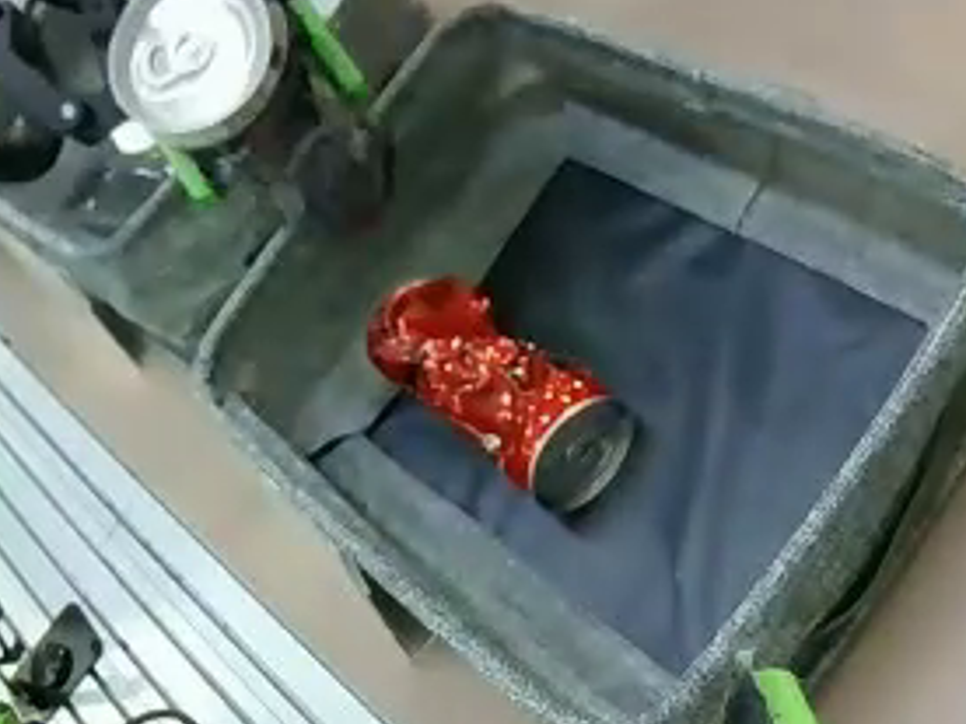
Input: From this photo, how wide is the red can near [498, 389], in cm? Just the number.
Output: 4.5
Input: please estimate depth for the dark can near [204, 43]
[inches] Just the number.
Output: 14.7
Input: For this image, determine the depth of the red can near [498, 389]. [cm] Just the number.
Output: 49.7
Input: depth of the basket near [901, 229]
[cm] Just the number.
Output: 44.0
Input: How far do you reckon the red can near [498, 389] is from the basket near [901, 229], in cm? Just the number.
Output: 16.8
